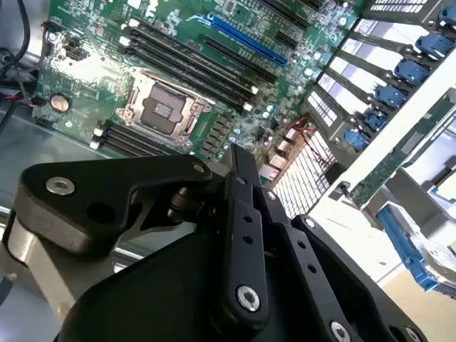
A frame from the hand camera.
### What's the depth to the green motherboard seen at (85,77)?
Looks like 32cm.

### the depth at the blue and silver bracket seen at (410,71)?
20cm.

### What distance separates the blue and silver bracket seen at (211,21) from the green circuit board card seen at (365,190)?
Straight line: 26cm.

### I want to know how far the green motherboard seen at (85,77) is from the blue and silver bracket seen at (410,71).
Estimated: 32cm.

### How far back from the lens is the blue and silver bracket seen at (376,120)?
Roughly 22cm.

